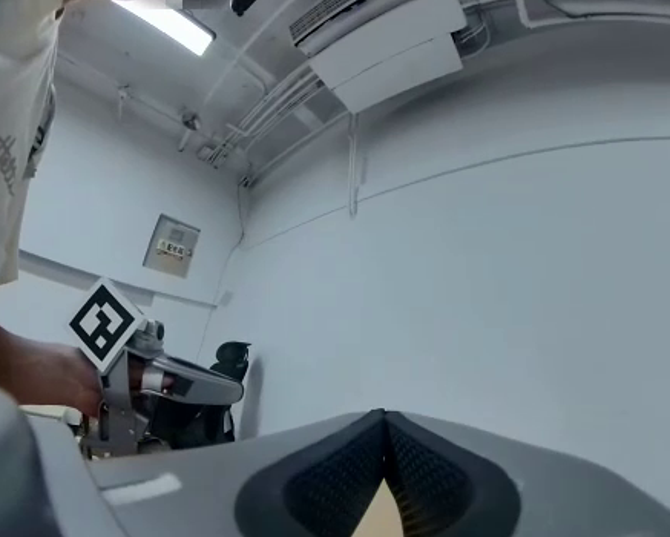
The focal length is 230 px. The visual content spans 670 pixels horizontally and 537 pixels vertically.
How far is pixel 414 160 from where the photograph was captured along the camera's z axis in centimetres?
126.6

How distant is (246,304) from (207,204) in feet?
4.013

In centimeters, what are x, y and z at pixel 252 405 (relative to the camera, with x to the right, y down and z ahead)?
(-67.9, 102.5, 160.3)

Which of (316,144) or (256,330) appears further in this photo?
(316,144)

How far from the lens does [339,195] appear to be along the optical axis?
1637 millimetres

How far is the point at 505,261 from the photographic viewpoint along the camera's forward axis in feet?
2.423

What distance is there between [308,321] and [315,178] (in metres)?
1.209

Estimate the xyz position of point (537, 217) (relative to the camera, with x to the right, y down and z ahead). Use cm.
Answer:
(77.6, -23.4, 69.8)

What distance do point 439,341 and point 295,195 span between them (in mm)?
1760

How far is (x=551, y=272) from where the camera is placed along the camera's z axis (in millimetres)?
603

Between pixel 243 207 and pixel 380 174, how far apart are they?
1.901 meters

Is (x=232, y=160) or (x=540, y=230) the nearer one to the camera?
(x=540, y=230)

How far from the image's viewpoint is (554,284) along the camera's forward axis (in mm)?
583

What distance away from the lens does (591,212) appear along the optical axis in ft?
1.793

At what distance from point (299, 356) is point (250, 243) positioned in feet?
4.877

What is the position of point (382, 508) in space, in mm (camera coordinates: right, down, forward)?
(87, 595, 391)

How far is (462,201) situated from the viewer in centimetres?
96.0

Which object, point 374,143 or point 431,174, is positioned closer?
point 431,174

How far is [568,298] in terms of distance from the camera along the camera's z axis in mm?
533

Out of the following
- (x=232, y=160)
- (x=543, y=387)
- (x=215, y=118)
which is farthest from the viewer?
(x=232, y=160)

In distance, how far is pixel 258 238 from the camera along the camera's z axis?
2.348 metres

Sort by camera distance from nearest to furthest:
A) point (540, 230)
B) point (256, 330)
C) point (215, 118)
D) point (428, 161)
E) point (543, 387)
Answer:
point (543, 387) < point (540, 230) < point (428, 161) < point (256, 330) < point (215, 118)

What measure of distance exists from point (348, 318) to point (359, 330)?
10.3 cm
